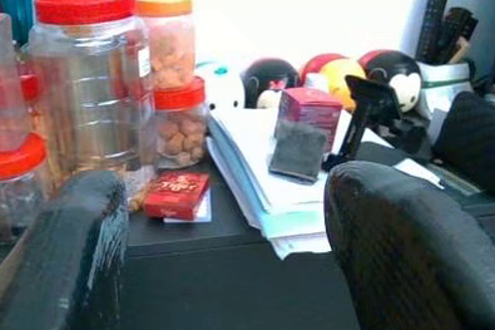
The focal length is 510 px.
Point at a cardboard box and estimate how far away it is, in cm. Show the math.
Location: (310, 106)
Edge pixels: (280, 111), (336, 124)
Size in pixels = √((336 - 280)² + (124 - 111)²) = 57 px
Real size ≈ 7.6 cm
Distance = focal length · real size / size in pixels = 510 · 7.6 / 57 = 68.0 cm
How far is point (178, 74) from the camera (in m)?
0.706
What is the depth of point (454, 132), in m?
0.727
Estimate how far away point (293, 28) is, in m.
0.902
